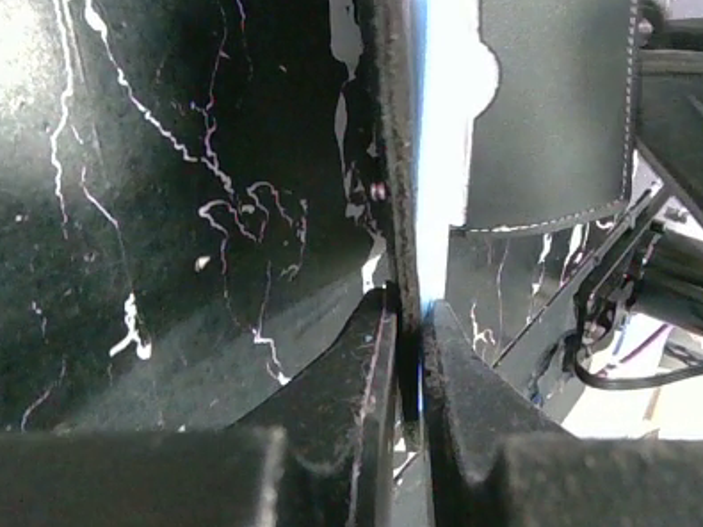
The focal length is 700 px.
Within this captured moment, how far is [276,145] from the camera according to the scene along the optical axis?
155mm

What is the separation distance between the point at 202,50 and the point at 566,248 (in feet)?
0.853

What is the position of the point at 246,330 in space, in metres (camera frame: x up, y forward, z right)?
(-0.016, 0.170, -0.025)

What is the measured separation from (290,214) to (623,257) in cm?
32.0

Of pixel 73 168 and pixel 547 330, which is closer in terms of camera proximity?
pixel 73 168

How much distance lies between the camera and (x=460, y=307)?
26.5 centimetres

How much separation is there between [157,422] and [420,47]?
0.324 feet

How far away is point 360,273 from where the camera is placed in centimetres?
20.1

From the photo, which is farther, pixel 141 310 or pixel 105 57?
pixel 141 310

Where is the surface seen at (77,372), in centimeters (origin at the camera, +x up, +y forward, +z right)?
(-2.0, 13.5, -5.0)

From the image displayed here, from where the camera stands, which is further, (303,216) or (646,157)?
(646,157)

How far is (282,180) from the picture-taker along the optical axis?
6.32 inches

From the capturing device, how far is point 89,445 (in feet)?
0.118

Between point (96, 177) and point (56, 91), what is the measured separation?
17 millimetres

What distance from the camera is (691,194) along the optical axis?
0.205m

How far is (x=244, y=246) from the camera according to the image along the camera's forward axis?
0.159 meters

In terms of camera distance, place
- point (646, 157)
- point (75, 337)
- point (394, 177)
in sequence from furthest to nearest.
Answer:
point (646, 157) > point (75, 337) > point (394, 177)

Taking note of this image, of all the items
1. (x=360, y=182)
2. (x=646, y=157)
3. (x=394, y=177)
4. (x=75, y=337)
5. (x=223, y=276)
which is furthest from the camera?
(x=646, y=157)

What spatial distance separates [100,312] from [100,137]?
0.109 ft

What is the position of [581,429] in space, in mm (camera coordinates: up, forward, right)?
(-127, 526, 175)

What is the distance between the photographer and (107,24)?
0.374 feet

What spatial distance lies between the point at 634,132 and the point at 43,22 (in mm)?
157

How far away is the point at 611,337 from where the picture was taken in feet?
1.420
